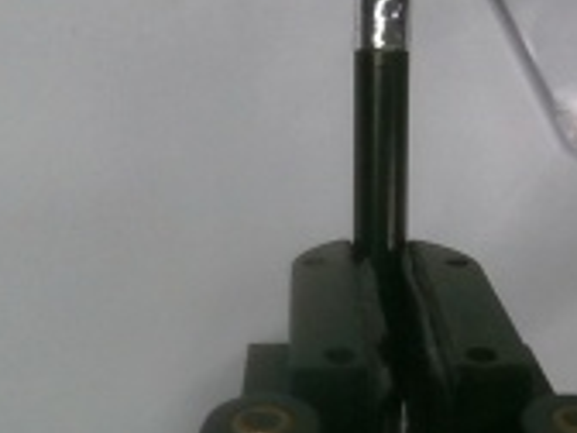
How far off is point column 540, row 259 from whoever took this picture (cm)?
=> Looks like 14.9 cm.
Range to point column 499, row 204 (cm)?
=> 15.0 cm or so.
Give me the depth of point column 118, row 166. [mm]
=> The depth is 142 mm.
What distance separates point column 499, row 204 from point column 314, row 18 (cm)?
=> Estimated: 5.3 cm.
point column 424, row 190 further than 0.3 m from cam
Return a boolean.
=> false
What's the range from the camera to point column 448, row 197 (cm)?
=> The depth is 14.9 cm.
